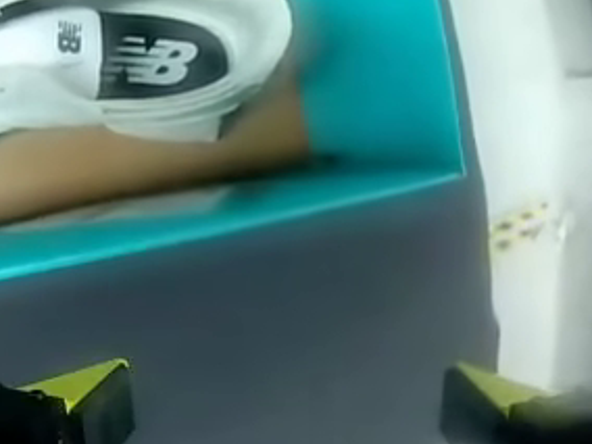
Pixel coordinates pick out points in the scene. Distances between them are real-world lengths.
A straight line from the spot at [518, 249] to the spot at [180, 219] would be 183.6 centimetres long.
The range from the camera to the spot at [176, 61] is 23.7 centimetres.
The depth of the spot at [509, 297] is 172.9 centimetres.
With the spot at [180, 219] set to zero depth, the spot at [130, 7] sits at 6.1 centimetres.
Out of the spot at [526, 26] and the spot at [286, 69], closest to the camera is the spot at [286, 69].
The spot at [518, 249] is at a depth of 170.4 centimetres.
